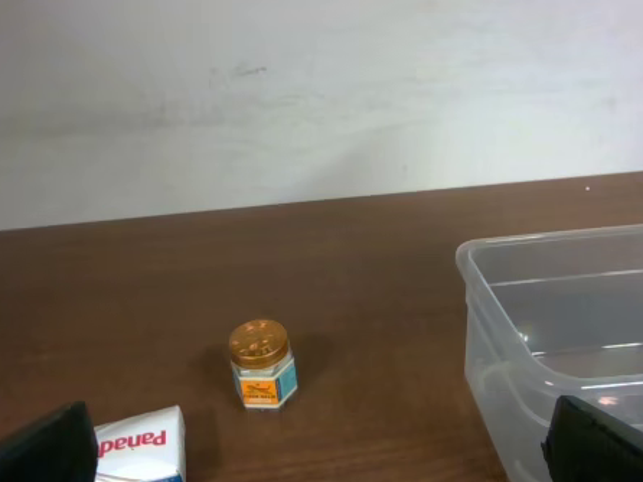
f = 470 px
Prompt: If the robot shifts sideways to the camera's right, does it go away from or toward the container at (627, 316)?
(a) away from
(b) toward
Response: b

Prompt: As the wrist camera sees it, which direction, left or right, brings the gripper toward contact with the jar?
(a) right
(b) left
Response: b

